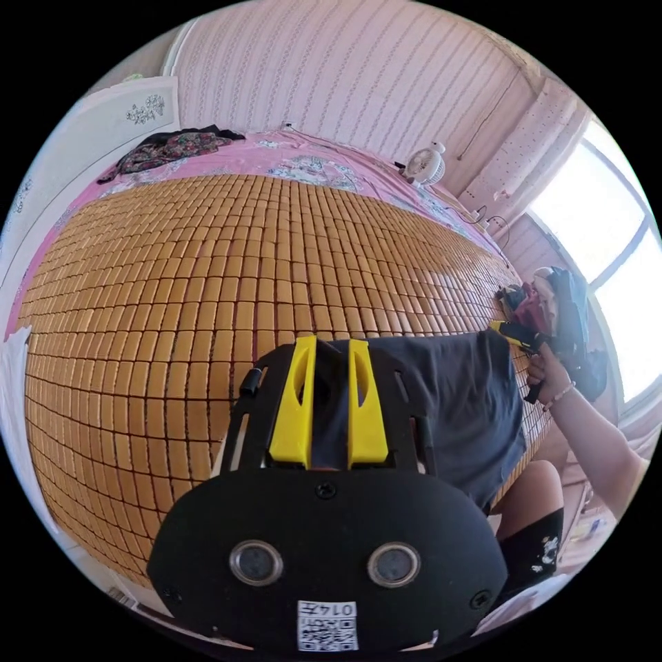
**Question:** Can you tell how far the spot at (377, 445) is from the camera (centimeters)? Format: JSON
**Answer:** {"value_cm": 6.4}

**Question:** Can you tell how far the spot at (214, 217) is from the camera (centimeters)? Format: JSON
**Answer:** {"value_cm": 33.8}

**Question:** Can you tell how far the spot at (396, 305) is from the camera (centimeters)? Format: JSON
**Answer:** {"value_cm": 38.3}

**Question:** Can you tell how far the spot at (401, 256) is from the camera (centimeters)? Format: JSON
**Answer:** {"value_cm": 47.9}

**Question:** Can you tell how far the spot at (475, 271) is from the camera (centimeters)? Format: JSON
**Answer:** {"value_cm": 64.4}

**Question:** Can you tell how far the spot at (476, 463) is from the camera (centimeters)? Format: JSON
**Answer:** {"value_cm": 26.1}

